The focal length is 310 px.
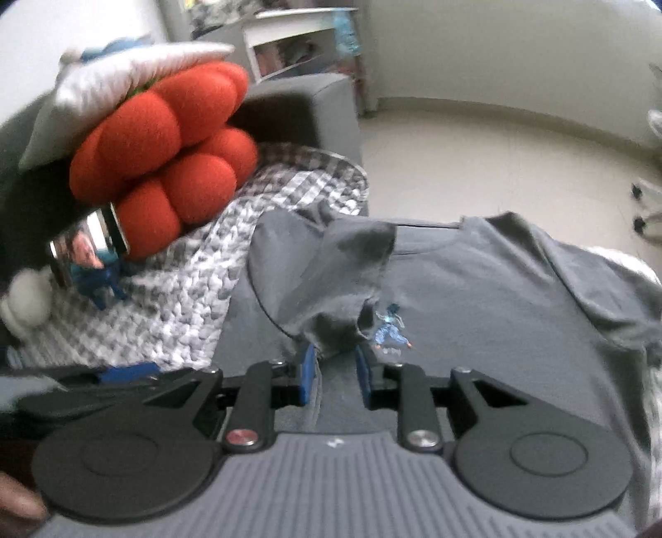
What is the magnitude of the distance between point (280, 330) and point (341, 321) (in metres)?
0.061

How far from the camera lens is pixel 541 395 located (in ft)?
0.630

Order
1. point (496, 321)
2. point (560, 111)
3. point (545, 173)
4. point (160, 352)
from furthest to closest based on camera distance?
point (560, 111) → point (545, 173) → point (160, 352) → point (496, 321)

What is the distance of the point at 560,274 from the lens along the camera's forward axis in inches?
9.87

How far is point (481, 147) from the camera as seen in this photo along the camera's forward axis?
4.378ft

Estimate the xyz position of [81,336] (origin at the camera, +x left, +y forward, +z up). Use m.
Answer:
(0.398, 0.360, -0.098)

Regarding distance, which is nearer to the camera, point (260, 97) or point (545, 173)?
point (260, 97)

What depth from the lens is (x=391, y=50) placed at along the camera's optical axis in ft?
5.077

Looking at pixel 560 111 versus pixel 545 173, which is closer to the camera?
pixel 545 173

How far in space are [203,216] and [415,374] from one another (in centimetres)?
43.4

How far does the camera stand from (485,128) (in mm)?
1477

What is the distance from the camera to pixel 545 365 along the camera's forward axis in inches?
8.10

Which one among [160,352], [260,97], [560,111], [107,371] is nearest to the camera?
[107,371]

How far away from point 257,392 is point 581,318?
28.9 cm

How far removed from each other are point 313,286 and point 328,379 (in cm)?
9.3

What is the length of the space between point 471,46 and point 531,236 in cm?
178.2

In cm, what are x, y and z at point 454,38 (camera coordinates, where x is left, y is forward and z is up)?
(-73.2, 133.2, 141.7)

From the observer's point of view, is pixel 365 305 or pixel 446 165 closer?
pixel 365 305

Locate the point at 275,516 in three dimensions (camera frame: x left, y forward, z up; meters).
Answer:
(0.009, 0.037, -0.038)

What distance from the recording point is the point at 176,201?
16.58 inches

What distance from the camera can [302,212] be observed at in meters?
0.411

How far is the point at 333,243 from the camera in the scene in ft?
1.029

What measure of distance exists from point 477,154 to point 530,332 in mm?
1344
